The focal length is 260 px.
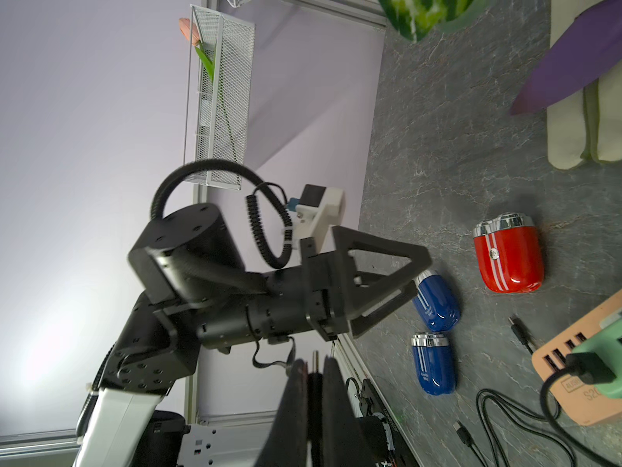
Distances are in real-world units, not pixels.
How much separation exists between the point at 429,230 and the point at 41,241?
2.588 ft

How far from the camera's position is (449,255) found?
358 mm

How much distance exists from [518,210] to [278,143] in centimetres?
50.4

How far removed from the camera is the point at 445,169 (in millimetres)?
374

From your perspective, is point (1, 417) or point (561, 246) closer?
point (561, 246)

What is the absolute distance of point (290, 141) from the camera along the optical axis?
0.640m

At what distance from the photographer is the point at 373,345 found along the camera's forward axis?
0.551 m

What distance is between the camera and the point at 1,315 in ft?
1.916

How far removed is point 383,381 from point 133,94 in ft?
2.444

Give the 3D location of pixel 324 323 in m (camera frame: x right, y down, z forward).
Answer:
(0.010, 0.063, 0.198)

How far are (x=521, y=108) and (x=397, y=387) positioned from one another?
423 mm

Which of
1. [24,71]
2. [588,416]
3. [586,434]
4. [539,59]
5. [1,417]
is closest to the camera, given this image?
[588,416]

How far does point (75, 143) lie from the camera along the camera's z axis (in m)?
0.543

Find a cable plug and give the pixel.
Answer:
(315, 362)

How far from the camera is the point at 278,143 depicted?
63.5cm

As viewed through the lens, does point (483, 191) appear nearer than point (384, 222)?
Yes

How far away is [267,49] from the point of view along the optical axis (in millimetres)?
587

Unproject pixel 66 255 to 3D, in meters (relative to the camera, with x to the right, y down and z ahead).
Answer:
(-0.548, 0.046, 0.585)
